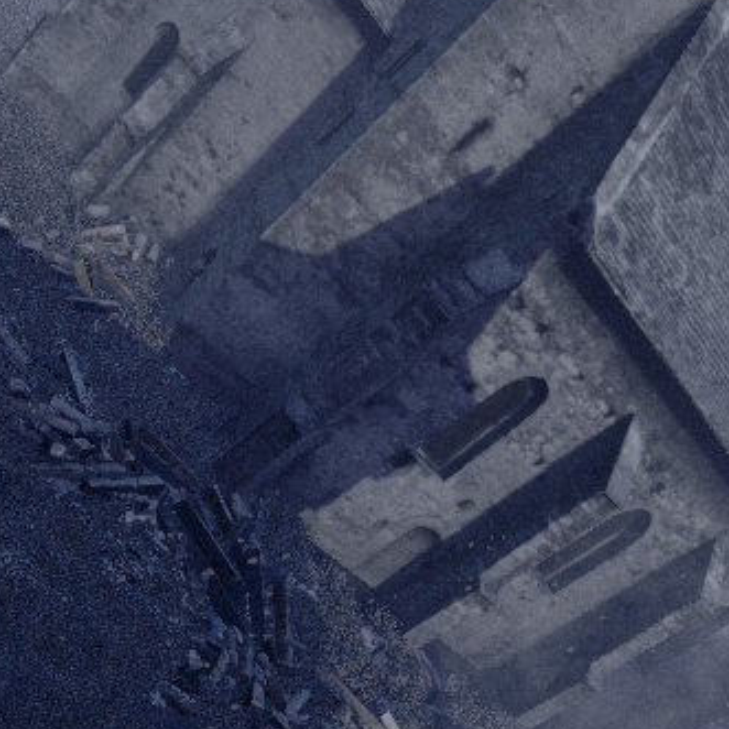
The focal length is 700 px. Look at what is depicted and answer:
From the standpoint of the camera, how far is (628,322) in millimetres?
12900

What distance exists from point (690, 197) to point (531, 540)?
254 inches

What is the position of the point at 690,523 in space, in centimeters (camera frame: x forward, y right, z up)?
(1552, 672, -344)

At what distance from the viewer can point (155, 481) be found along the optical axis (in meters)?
9.84

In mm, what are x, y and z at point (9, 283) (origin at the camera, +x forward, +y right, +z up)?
(10575, -5534, 1249)

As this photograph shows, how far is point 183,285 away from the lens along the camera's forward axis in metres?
15.9

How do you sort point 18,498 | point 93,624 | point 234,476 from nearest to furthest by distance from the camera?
1. point 93,624
2. point 18,498
3. point 234,476

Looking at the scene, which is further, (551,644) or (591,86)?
(551,644)

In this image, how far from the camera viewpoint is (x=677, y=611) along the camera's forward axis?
15.2 meters

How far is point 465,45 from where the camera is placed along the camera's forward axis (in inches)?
501

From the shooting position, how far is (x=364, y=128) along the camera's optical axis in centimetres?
1314

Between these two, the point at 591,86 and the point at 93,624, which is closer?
the point at 93,624

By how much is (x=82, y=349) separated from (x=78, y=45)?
9349mm

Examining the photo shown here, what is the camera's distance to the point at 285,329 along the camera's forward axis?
1434 cm

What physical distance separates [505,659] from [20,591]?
13.1m

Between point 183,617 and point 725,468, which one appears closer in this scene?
point 183,617

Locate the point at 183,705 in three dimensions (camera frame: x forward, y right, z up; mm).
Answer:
(7713, -2147, -4064)

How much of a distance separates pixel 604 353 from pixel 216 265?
746cm

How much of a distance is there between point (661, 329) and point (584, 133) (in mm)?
3533

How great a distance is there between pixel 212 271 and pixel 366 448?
15.5 feet

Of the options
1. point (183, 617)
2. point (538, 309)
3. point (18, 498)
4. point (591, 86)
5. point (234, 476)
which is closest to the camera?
point (18, 498)

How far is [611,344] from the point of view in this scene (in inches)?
514

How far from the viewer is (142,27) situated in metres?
16.9
